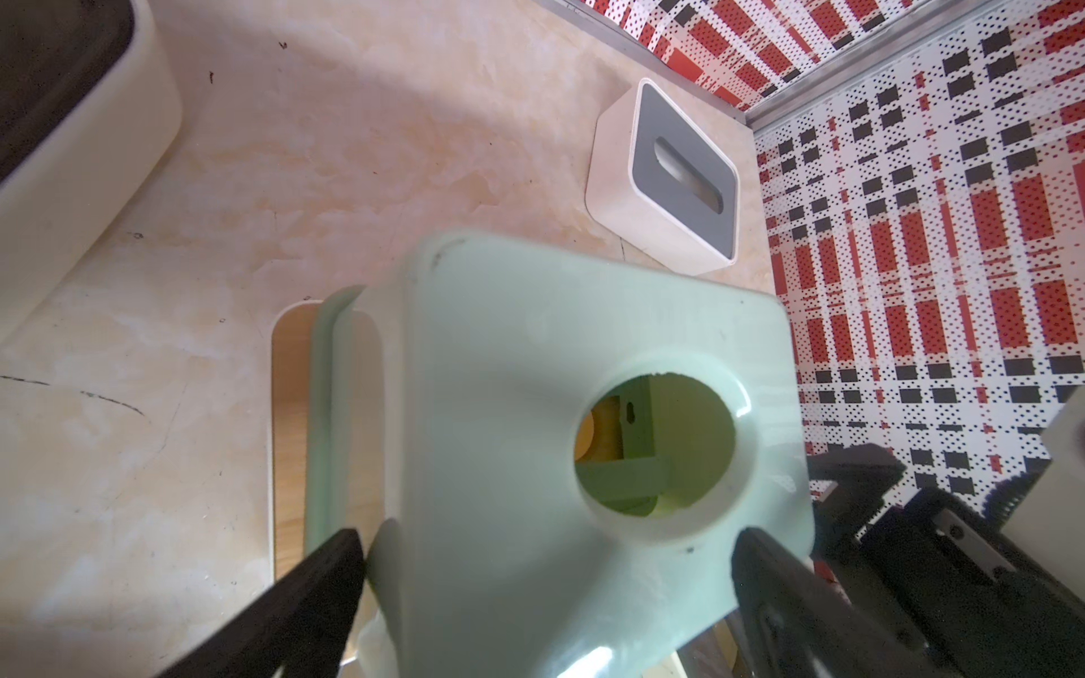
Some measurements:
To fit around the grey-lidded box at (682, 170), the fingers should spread 0.199 m.
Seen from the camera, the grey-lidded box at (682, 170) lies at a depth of 0.387 m.
